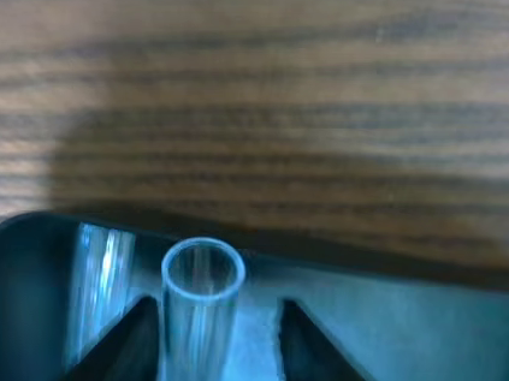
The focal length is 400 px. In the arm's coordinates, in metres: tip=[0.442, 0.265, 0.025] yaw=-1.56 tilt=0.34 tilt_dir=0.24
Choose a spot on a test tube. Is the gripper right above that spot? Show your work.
Test tube: at (202, 279)
Spot straight below the gripper: (227, 272)
Error right in the image: about -0.008 m
Error up in the image: about -0.002 m
Image right, in the arm's axes = (cos(yaw), sin(yaw)) = (cos(-1.56), sin(-1.56)) = (0.011, -1.000)
Image up, in the arm's axes = (-sin(yaw), cos(yaw)) = (1.000, 0.011)
Move = error right * image right + error up * image up = -0.008 * (0.011, -1.000) + (-0.002) * (1.000, 0.011) = (-0.002, 0.008) m
Goal = tip + move = (0.442, 0.265) + (-0.002, 0.008) = (0.440, 0.273) m
Length of the move = sqrt((-0.002)^2 + 0.008^2) = 0.008 m
Lined up (within 0.02 m)? 0.008 < 0.02, so yes
